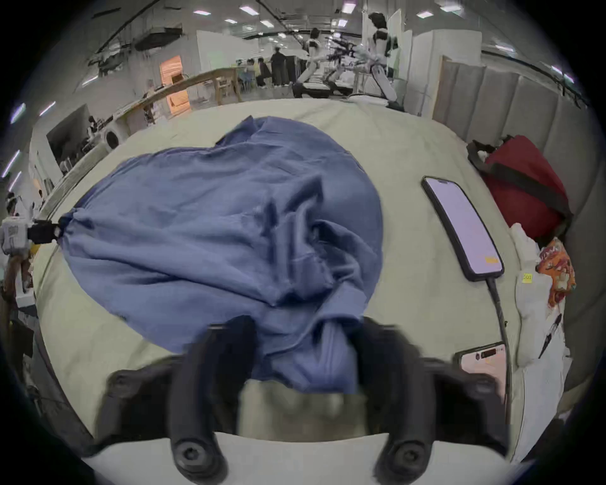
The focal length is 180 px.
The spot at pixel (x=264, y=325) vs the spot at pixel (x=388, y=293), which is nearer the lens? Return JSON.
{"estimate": "spot at pixel (x=264, y=325)"}
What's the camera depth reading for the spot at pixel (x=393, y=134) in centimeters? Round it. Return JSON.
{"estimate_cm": 33}
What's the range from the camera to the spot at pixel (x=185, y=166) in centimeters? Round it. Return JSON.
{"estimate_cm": 21}
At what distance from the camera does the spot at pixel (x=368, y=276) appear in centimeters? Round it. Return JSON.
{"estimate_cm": 12}
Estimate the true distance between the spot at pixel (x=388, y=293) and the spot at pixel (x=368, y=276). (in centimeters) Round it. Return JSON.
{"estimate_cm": 2}
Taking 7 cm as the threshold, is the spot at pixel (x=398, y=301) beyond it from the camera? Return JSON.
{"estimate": true}
